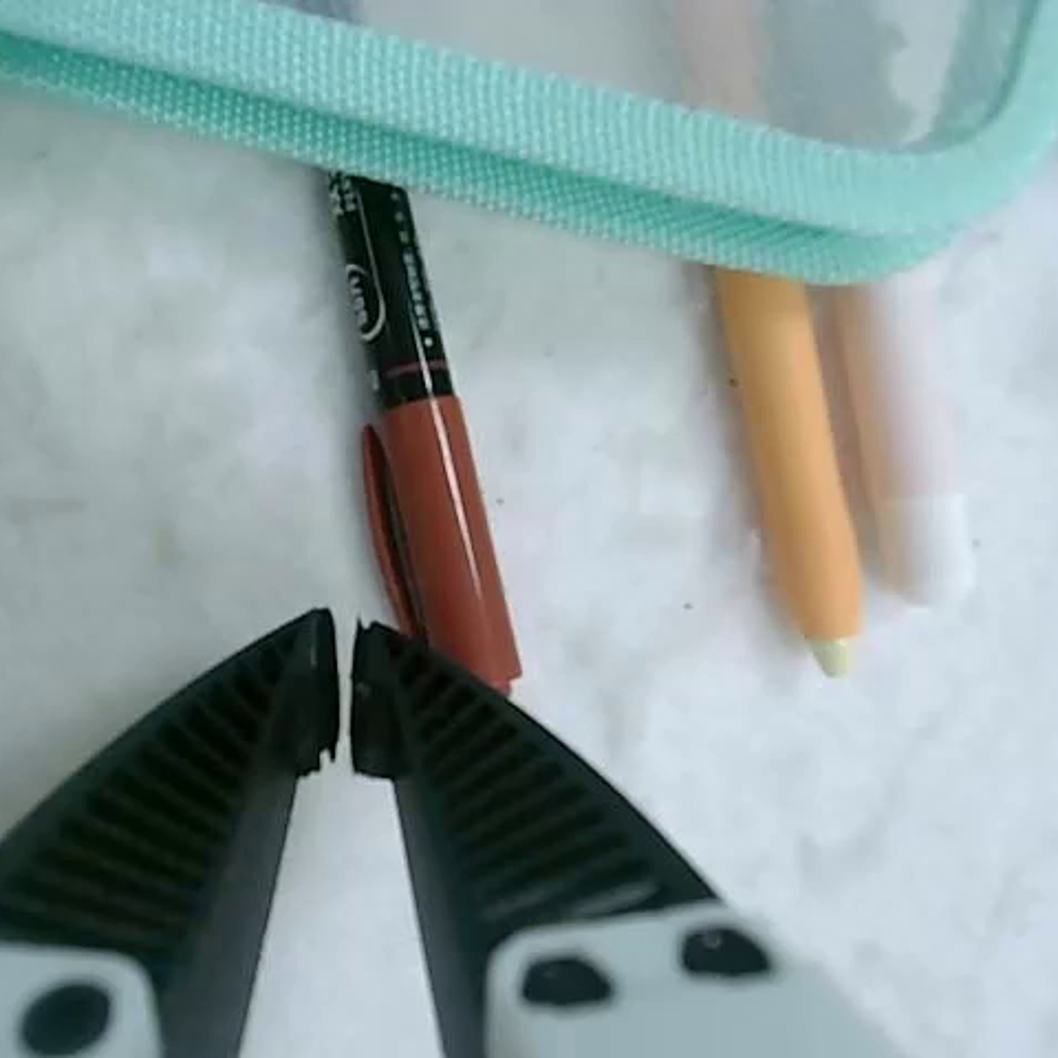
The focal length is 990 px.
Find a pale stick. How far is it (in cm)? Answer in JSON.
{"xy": [902, 474], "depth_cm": 18.2}
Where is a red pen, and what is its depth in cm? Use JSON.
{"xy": [439, 497], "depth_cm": 16.1}
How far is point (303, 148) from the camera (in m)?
0.133
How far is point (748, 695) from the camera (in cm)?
18.5
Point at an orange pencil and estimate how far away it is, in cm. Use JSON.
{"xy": [787, 474], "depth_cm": 17.6}
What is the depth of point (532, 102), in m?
0.124
